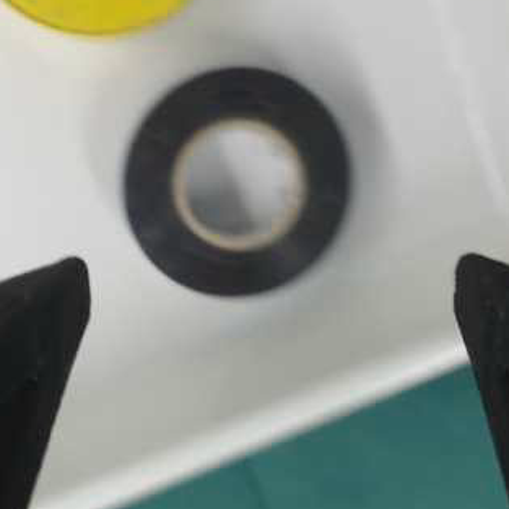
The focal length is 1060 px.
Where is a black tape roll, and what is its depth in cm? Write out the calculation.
Location: (262, 96)
Opposite edges: (236, 69), (236, 295)
Size in the image = 295 − 69 = 226 px
True size ≈ 6.4 cm
Distance from the camera = focal length × true size ÷ size in the image = 1060 × 6.4 ÷ 226 = 30.0 cm
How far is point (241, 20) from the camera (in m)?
0.309
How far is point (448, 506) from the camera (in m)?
0.338
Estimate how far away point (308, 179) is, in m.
0.301
